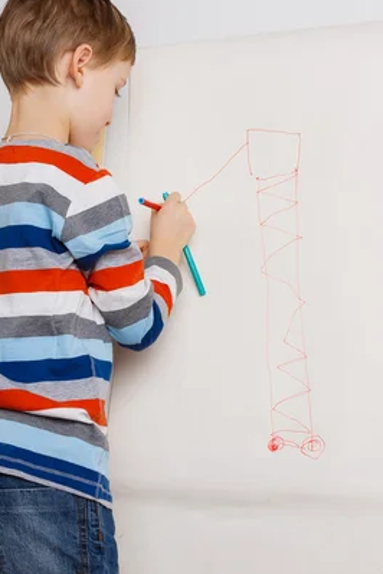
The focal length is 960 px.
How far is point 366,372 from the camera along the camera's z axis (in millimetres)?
1087

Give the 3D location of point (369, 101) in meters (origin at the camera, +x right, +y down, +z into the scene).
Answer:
(0.21, -0.22, 1.12)

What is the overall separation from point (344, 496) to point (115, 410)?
0.31 metres

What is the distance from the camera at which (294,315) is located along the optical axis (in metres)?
1.13

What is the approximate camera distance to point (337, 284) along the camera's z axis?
1111mm

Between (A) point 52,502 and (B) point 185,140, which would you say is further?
(B) point 185,140

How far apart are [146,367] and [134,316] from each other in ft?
0.41

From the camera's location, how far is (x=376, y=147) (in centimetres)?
111

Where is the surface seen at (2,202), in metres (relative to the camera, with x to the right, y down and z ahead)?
(-0.21, -0.09, 1.06)

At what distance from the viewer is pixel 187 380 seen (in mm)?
1171

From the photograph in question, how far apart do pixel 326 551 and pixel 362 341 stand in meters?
0.24

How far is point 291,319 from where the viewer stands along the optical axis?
1129 mm

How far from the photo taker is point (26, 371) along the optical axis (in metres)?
1.03

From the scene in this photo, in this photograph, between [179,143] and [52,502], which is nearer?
[52,502]

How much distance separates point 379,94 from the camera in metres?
1.12

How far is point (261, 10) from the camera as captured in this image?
144cm

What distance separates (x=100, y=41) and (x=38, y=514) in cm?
56

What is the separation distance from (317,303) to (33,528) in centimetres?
41

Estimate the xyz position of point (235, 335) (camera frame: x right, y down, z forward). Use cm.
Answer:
(5, 6, 116)

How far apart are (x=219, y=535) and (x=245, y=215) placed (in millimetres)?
386
